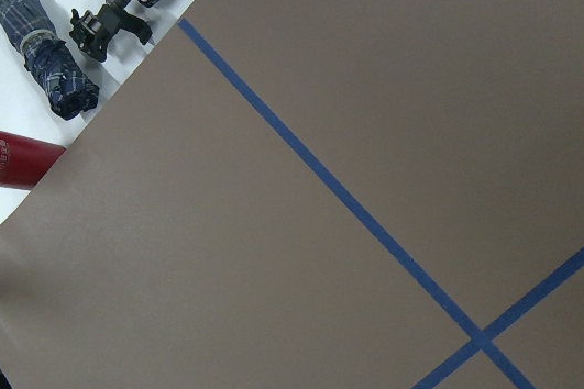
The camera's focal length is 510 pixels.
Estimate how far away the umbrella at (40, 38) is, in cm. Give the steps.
True size ~ 5.0 cm
Edge pixels: (20, 52), (54, 30)
Size in pixels = sqrt((54 - 20)**2 + (52 - 30)**2) = 40 px
Distance = focal length * true size / size in pixels = 510 * 5.0 / 40 = 63.8 cm
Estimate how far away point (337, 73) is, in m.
0.450
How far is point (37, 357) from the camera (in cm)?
53.8
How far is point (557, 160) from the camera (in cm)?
38.9
